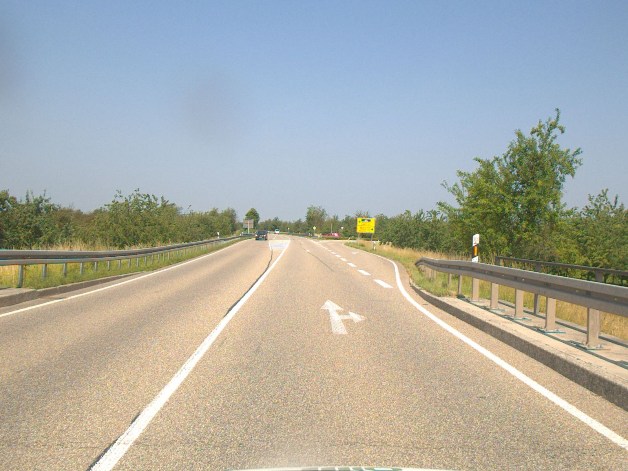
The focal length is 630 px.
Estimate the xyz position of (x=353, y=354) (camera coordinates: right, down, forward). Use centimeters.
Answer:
(50, 140, 786)

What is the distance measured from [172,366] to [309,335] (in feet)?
8.44

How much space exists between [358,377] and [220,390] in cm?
149

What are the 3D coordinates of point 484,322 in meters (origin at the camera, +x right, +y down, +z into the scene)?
(2.77, 1.35, 10.26)

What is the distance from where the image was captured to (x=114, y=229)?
54401 mm

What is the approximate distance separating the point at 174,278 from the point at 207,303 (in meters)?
6.98

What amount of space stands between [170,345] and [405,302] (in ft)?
22.3

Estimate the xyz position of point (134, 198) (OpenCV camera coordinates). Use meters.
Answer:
(-18.15, -3.57, 64.06)

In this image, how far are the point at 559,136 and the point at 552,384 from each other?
18.0 meters

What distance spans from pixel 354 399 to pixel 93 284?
505 inches

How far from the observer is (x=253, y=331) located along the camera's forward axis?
936 centimetres

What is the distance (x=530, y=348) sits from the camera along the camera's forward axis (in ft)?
27.1

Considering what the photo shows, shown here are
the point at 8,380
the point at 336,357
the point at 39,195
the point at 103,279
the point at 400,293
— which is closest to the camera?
the point at 8,380

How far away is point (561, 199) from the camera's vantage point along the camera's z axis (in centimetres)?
2334

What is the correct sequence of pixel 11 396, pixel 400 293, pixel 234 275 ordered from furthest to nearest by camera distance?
pixel 234 275 → pixel 400 293 → pixel 11 396

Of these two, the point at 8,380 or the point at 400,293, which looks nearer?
the point at 8,380

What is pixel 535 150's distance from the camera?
2404cm

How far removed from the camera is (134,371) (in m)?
6.76

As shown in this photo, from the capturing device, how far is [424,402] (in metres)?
5.73

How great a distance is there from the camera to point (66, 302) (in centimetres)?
1288

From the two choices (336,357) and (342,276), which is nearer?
(336,357)

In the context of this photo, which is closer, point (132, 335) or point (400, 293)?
point (132, 335)

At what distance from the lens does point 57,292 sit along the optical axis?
14775 millimetres
